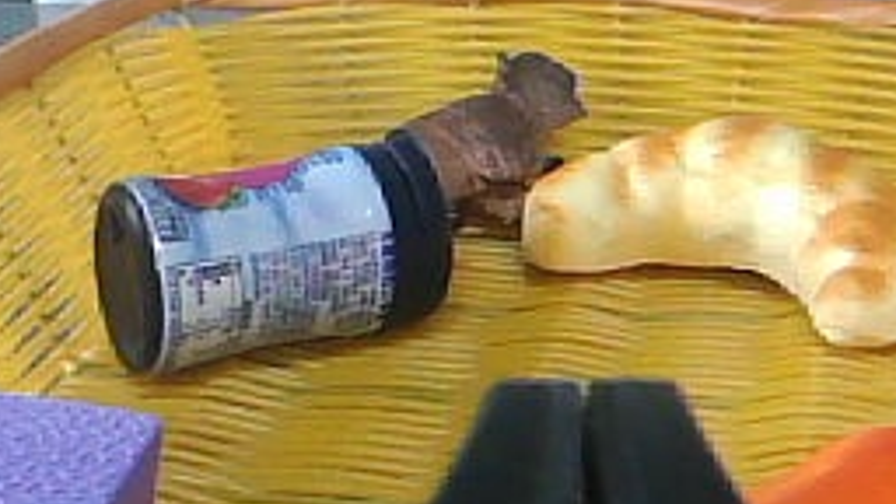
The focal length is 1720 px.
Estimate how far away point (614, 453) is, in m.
0.100
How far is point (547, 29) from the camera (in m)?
0.549
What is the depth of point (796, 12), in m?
0.543
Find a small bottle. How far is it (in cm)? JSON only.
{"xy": [316, 246], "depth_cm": 41.2}
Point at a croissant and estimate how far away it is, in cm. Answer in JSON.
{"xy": [743, 194], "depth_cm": 46.4}
